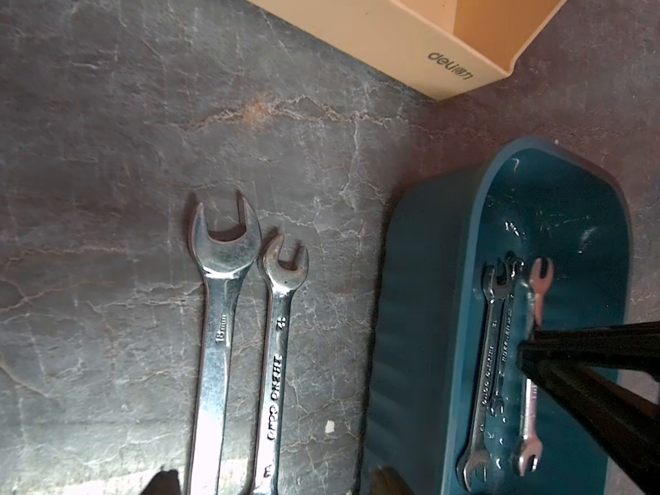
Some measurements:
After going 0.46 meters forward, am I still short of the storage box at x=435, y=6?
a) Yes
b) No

b

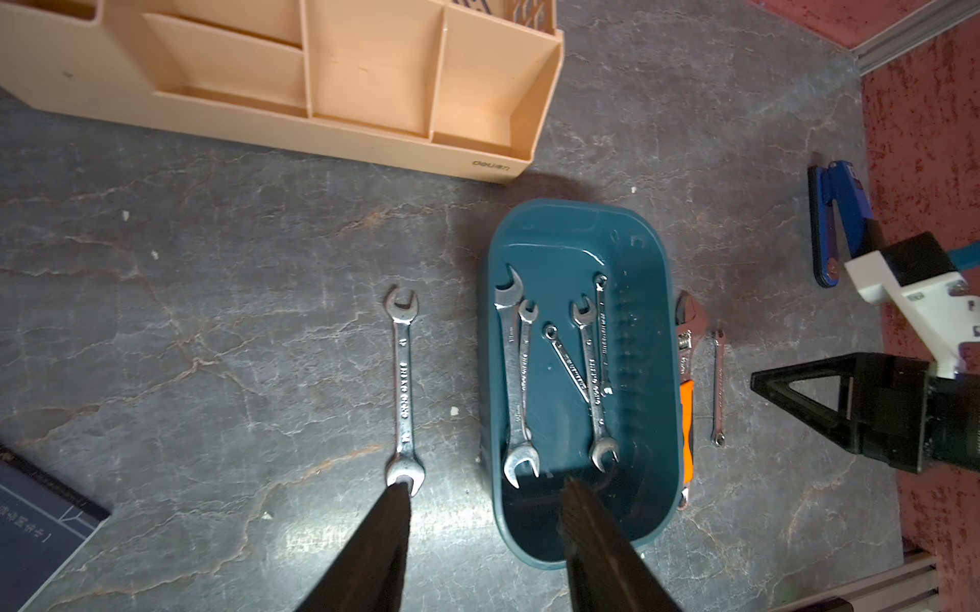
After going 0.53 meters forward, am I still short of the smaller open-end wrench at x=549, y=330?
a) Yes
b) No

b

